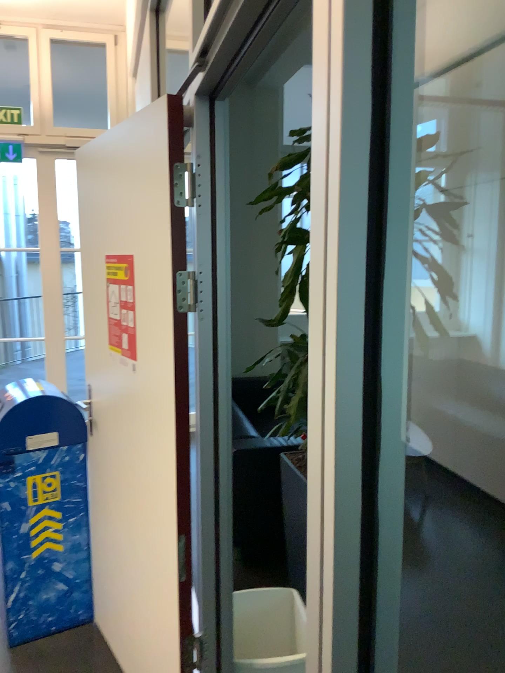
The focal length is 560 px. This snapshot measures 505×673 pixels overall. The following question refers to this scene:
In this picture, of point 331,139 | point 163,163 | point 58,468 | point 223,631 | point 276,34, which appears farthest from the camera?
point 58,468

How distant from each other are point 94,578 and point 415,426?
1991 millimetres

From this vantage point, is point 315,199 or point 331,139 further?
point 315,199

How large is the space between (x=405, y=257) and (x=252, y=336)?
4172mm

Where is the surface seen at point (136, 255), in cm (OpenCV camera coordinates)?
(-36, -23, 175)

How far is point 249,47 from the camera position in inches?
45.0

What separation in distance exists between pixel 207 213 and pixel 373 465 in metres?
1.06

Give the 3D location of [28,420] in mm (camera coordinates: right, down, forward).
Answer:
(-924, 380, 2318)

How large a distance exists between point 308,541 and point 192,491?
1.05 metres

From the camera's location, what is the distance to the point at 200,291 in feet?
5.27

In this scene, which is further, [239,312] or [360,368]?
[239,312]

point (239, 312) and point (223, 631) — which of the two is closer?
point (223, 631)

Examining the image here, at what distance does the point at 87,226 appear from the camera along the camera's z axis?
220 cm

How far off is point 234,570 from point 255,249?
2.66 m

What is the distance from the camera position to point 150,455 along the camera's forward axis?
1791mm

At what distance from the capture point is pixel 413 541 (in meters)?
3.23

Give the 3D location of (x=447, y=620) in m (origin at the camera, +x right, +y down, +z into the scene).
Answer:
(0.90, 1.34, 2.57)

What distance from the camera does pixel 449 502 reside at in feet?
12.3

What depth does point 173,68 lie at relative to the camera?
3.38m

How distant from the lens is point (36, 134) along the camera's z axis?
464cm

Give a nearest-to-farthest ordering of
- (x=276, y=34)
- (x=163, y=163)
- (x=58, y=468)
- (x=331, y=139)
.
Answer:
1. (x=331, y=139)
2. (x=276, y=34)
3. (x=163, y=163)
4. (x=58, y=468)

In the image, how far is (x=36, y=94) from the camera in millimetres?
4586

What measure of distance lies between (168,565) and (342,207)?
4.70 feet
